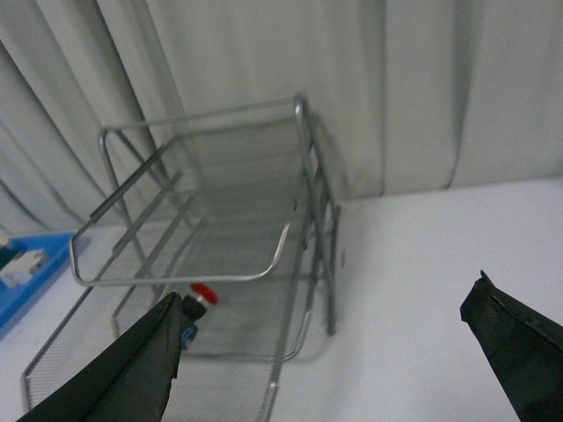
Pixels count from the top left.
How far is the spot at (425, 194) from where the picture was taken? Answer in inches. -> Its depth is about 25 inches.
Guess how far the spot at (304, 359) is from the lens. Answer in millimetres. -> The depth is 426 millimetres.
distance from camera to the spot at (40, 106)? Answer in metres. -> Somewhere near 0.62 metres.
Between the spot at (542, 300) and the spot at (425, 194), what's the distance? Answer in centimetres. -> It comes to 26 centimetres.
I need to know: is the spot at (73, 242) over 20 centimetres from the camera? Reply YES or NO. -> YES
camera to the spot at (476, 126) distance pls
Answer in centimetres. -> Its depth is about 54 centimetres.
